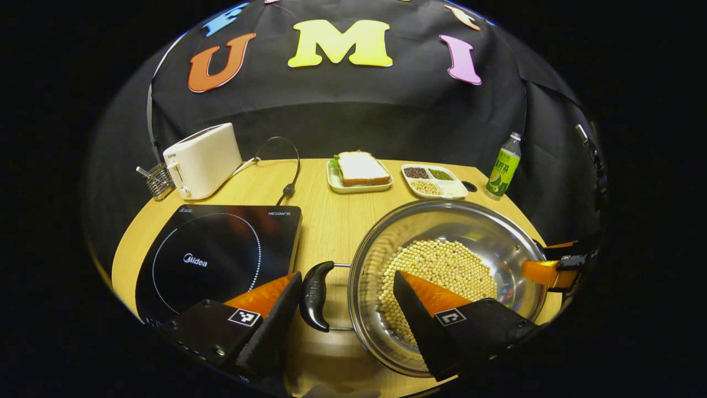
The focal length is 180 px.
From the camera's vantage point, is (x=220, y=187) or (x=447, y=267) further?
(x=220, y=187)

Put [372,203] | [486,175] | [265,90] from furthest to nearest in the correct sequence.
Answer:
1. [486,175]
2. [265,90]
3. [372,203]

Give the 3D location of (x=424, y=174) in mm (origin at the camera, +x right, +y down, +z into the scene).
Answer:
(183, -78, 415)

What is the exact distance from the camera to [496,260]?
19.1cm

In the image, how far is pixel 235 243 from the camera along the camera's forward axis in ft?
0.60

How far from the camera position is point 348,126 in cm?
52.9

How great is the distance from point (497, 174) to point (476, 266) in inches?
11.12

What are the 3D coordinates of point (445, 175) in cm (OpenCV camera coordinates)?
(24.6, -7.8, 41.3)

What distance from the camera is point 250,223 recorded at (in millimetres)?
216

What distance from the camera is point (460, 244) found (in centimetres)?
23.0

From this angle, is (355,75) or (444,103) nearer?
(355,75)

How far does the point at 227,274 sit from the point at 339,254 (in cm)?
15.5

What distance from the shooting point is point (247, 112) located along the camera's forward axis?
1.442 ft

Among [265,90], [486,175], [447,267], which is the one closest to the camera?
[447,267]

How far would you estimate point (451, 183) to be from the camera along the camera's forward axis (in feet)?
1.24

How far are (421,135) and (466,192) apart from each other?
32.8cm

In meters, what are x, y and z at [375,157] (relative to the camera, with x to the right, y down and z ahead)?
(0.086, -0.179, 0.611)

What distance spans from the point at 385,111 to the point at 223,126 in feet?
1.63

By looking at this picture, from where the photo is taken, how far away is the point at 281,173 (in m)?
0.43

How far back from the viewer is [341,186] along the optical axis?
14.90 inches

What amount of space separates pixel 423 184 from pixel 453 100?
0.43 metres

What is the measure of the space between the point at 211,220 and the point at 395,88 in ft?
2.06

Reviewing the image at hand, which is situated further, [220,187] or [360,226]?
[220,187]
